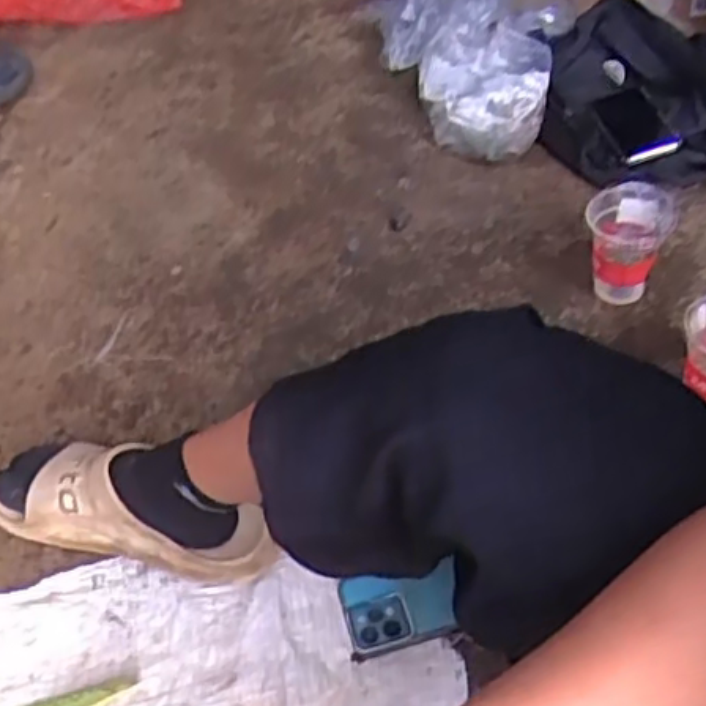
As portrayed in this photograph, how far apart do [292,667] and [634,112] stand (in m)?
0.89

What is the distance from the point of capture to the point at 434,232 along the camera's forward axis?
3.869 feet

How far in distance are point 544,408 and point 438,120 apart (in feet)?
2.88

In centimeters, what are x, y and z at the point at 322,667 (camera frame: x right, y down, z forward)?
(-2.8, 28.0, 78.8)

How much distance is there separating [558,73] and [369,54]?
34.1cm

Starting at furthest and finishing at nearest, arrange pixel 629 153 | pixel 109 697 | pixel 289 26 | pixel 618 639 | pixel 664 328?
pixel 289 26, pixel 629 153, pixel 664 328, pixel 109 697, pixel 618 639

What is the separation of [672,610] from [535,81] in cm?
98.7

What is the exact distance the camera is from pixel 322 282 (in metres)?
1.12

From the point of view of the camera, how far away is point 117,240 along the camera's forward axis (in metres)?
1.21

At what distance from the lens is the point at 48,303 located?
111.0cm

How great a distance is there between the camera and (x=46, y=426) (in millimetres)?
1002

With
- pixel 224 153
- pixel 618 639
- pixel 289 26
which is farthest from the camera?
pixel 289 26

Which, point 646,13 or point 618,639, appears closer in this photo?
point 618,639

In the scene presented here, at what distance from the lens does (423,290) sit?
107.7 cm

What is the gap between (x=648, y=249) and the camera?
0.97 metres

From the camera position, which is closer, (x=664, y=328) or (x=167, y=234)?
(x=664, y=328)

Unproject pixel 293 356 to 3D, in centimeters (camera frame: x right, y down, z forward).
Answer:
(-6.7, 0.5, 103.6)

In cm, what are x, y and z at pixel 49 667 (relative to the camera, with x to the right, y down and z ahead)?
(-27.8, 28.8, 81.6)

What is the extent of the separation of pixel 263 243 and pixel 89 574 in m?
0.49

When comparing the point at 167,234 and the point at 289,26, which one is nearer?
the point at 167,234

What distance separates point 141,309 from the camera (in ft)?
3.68

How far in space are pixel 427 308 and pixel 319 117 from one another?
0.47 meters

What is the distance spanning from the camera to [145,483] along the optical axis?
83.0cm
